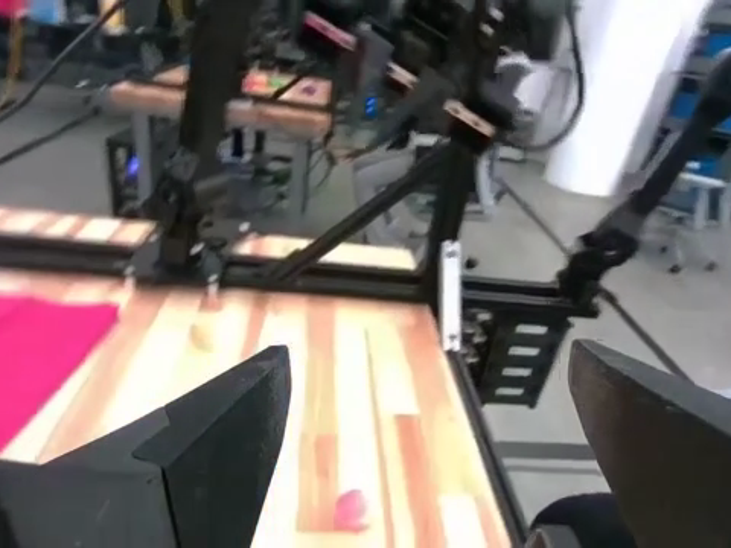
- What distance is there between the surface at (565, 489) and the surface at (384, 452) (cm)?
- 139.5 centimetres
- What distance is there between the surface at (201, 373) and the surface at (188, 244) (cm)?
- 20.2 centimetres
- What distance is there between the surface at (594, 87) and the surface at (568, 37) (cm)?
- 468.1 centimetres
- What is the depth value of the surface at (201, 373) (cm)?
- 54.3 centimetres
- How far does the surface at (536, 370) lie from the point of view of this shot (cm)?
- 80.5 centimetres
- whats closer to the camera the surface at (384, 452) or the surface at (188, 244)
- the surface at (384, 452)
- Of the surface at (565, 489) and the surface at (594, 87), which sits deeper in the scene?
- the surface at (594, 87)
